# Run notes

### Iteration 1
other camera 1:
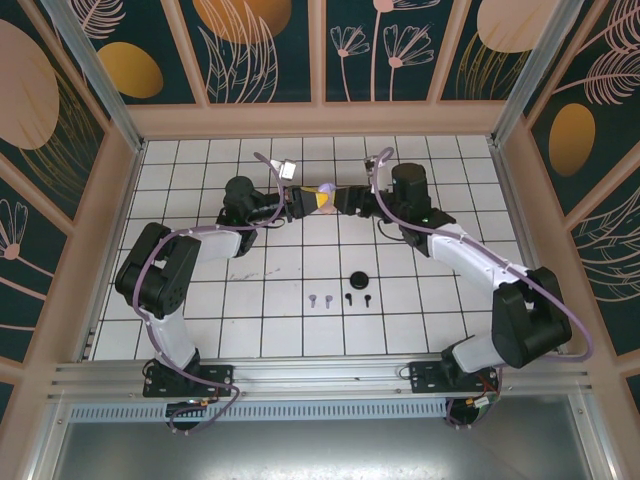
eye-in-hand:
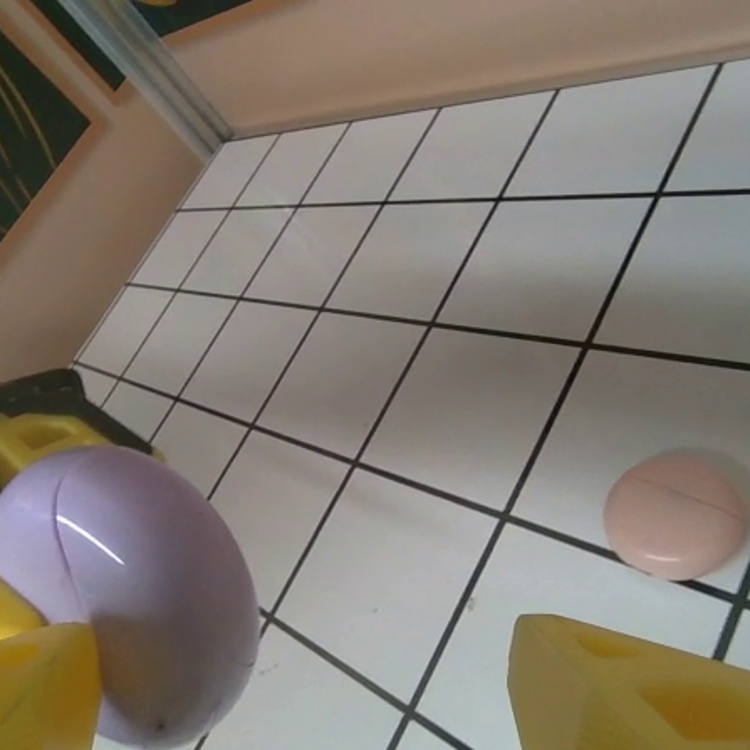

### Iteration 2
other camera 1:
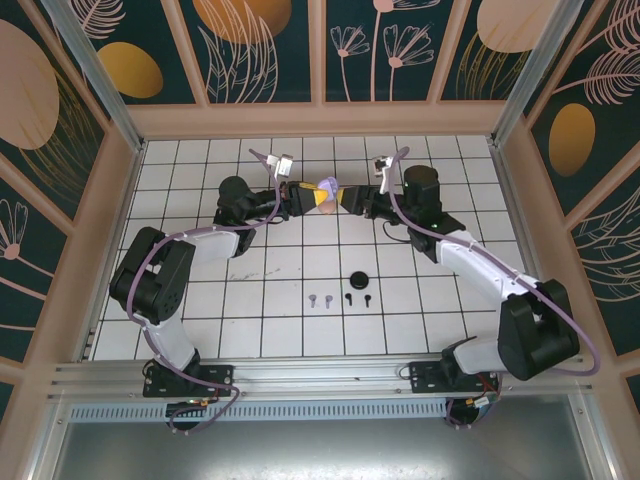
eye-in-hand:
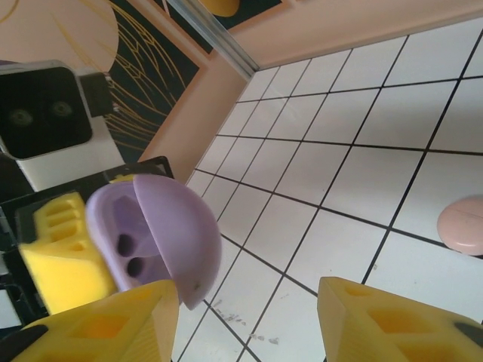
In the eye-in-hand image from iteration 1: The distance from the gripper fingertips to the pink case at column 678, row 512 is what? Distance is 21.9 cm.
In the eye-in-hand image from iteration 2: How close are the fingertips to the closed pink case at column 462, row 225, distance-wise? That's about 24.7 cm.
